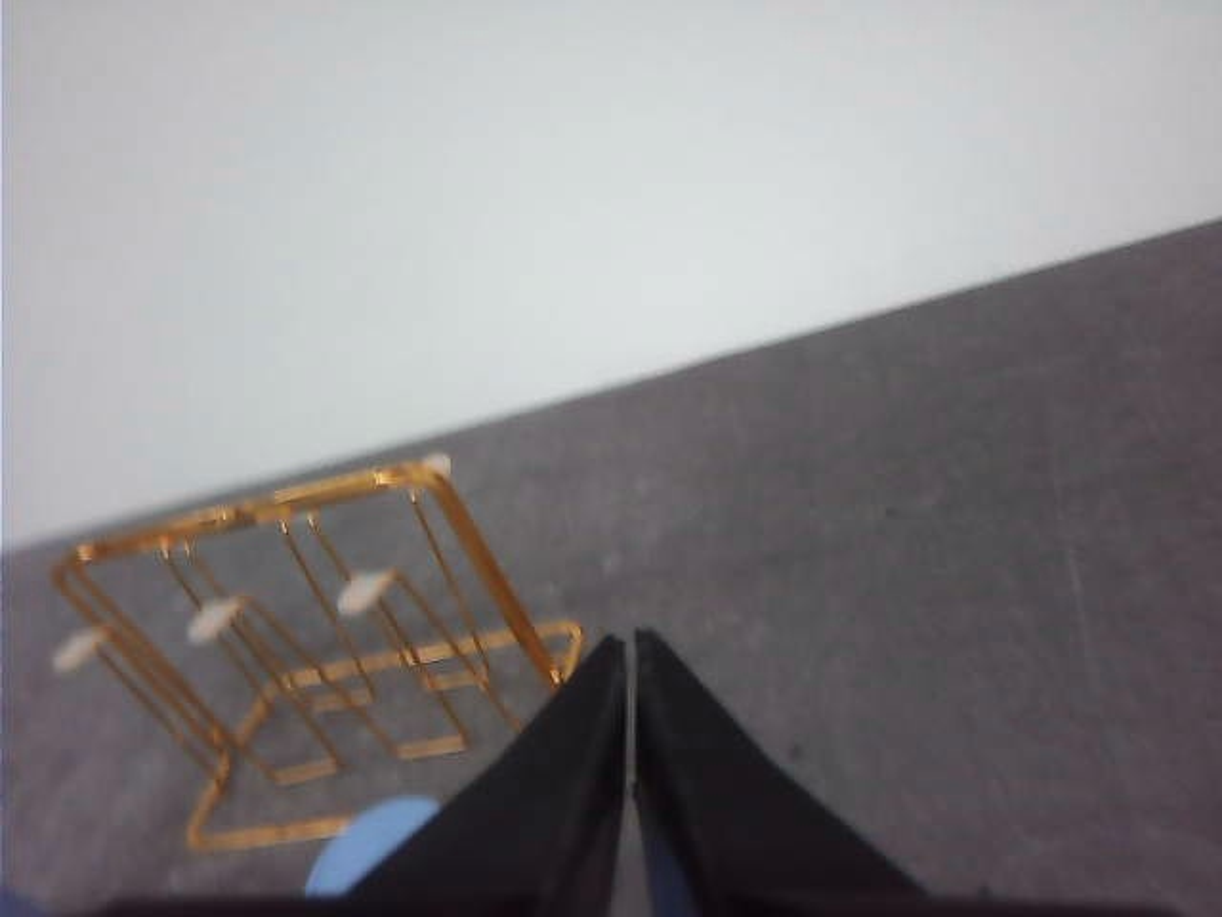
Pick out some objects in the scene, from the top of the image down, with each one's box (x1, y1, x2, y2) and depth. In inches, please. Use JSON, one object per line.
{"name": "gold metal rack", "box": [52, 455, 582, 852], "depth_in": 24.1}
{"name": "light blue round object", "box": [306, 797, 439, 896], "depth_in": 12.4}

